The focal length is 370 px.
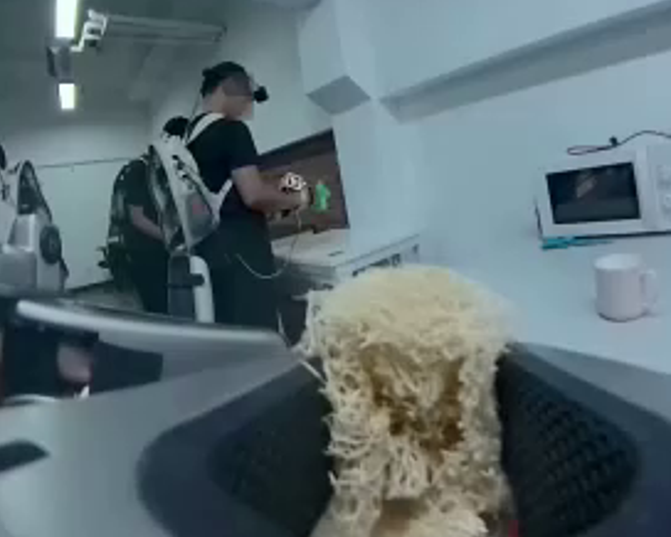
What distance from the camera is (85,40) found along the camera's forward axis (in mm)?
2864

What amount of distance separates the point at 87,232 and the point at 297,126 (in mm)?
3705

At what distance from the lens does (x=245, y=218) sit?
141.9cm

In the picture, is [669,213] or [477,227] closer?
[669,213]

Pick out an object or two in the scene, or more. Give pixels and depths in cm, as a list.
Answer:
- cup (617,286): 48.9 cm
- scrubber (403,419): 11.0 cm

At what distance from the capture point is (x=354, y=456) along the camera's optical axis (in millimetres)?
109

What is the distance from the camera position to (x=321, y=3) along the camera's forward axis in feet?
5.688

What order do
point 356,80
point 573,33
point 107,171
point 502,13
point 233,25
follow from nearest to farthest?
point 573,33 < point 502,13 < point 356,80 < point 233,25 < point 107,171

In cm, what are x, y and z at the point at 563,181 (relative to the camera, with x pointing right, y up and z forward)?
(65.5, 22.7, 92.1)

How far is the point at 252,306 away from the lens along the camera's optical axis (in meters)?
1.481

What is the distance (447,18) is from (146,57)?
4.245m

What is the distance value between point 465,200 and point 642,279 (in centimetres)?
137.1

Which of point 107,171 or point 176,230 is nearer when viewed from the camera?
point 176,230

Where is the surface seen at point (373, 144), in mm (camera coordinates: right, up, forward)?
(192, 660, 1911)

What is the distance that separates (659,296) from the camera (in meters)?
0.506

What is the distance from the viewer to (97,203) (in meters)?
4.764

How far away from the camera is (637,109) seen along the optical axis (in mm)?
997

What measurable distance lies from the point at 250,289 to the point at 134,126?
480.4 centimetres
